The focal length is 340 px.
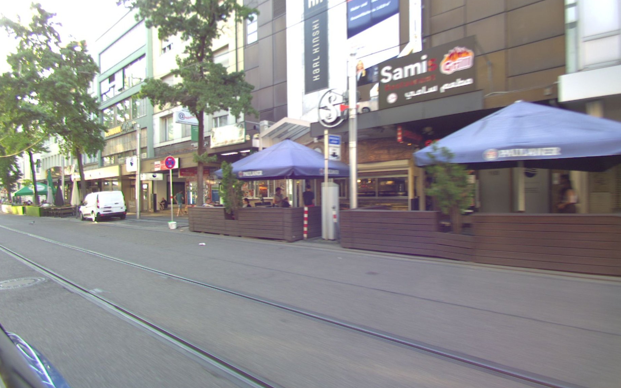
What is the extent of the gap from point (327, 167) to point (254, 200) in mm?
8320

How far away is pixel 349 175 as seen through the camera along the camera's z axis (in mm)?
12829

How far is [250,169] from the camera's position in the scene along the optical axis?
37.5 ft

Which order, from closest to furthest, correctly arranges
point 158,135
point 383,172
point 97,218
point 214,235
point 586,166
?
point 586,166
point 214,235
point 383,172
point 97,218
point 158,135

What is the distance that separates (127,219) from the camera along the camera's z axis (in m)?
22.5

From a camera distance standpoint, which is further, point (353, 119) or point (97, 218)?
point (97, 218)

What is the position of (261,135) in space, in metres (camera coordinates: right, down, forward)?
(-2.23, -2.61, 15.51)

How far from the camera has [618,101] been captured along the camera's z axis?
8.69 metres

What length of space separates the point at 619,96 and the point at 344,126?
7.29 meters

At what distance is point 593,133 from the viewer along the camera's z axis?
5945mm

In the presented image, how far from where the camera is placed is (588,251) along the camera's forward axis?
223 inches

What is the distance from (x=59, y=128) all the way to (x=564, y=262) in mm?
31054

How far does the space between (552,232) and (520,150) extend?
154cm

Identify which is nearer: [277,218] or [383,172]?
[277,218]

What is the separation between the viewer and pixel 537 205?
1095 centimetres

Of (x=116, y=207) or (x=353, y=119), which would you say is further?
(x=116, y=207)

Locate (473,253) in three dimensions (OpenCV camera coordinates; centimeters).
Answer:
(323, 115, 677)

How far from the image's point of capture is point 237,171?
11.9 metres

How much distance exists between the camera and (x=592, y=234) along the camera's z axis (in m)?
5.64

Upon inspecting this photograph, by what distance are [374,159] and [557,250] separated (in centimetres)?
805

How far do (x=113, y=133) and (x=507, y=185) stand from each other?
3218 centimetres

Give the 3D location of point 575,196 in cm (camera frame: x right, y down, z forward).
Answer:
(689, 7, 889)

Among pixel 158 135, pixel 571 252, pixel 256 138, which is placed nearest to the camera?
pixel 571 252
